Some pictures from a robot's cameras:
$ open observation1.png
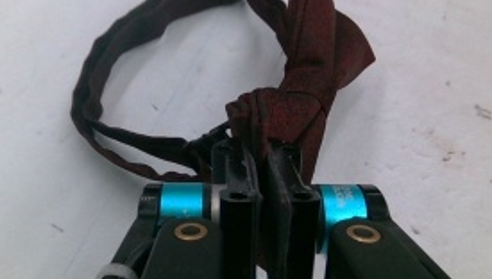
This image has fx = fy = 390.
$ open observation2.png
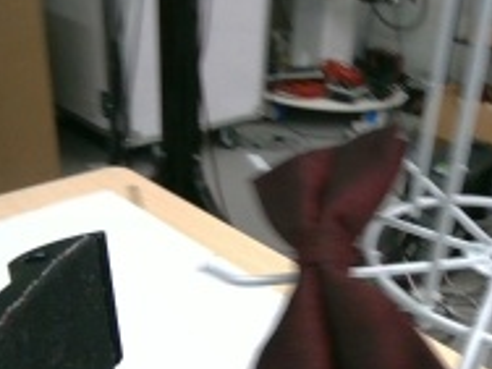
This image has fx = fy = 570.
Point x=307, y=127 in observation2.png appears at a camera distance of 3008 mm.
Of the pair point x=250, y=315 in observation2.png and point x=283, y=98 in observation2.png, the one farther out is point x=283, y=98 in observation2.png.
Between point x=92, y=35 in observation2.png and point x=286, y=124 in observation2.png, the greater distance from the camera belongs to point x=286, y=124 in observation2.png.
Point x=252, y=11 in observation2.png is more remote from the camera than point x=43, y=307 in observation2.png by 2559 mm.
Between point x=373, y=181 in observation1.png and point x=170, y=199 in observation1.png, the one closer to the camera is point x=170, y=199 in observation1.png.
